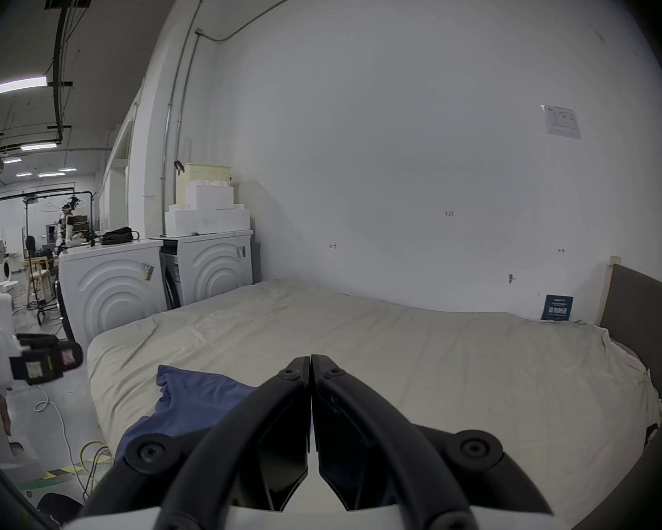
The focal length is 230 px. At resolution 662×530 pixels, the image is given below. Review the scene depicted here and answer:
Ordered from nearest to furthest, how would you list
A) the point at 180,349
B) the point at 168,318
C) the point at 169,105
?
the point at 180,349 < the point at 168,318 < the point at 169,105

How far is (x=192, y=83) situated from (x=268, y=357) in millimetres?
2592

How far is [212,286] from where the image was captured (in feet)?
4.165

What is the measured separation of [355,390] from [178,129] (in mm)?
2456

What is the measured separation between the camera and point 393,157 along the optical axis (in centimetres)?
107.5

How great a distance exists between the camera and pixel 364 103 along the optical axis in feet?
3.542

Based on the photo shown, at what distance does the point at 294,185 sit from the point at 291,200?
0.103 metres

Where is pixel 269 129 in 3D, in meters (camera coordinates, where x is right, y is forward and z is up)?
(-0.447, 1.450, 1.011)

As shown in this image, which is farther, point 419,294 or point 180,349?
point 419,294

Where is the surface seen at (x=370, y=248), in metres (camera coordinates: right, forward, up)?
(0.218, 1.229, 0.091)

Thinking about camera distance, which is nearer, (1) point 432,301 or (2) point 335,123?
(1) point 432,301

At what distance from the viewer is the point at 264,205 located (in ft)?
5.206

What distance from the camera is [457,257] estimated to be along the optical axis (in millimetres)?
1002

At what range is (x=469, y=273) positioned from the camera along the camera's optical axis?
3.217 feet

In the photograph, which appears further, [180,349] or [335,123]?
[335,123]

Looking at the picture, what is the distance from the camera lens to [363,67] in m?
1.019

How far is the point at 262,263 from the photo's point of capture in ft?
5.564

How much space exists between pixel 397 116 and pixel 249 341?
1.263m

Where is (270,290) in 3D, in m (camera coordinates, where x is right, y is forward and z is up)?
(-0.347, 1.270, -0.149)

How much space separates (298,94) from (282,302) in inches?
54.28

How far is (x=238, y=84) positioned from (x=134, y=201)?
1507 mm

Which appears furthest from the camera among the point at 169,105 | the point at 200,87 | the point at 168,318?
the point at 200,87

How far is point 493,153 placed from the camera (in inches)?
32.14
